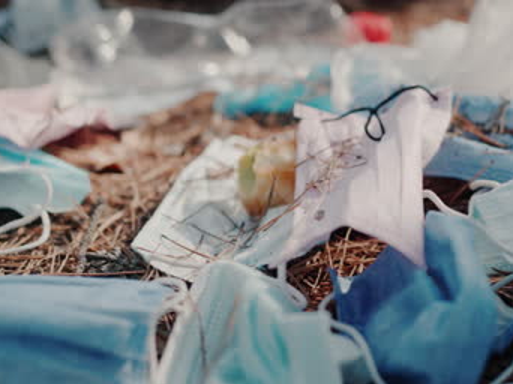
[request] Can you tell how far the black ear loop string at x=380, y=107 is from the camera?
a) 21.8 cm
b) 45.0 cm
c) 10.5 cm
[reply] b
[request] What depth does the camera see the surface at x=332, y=144 at?
a) 23.3 cm
b) 45.1 cm
[reply] b
[request] between the mask ear loop at x=165, y=309 and the surface at x=239, y=107 which is further from camera
a) the mask ear loop at x=165, y=309
b) the surface at x=239, y=107
[reply] b
[request] distance from camera to the surface at x=392, y=174?
a) 40.5 cm
b) 65.1 cm
[reply] a
[request] Work out how far the surface at x=494, y=2 is from the camera's viewpoint.
a) 32.9 cm
b) 60.5 cm
[reply] b
[request] The surface at x=332, y=144 is how far from the black ear loop string at x=380, y=107?
a) 7.3 cm
b) 3.8 cm
[reply] b
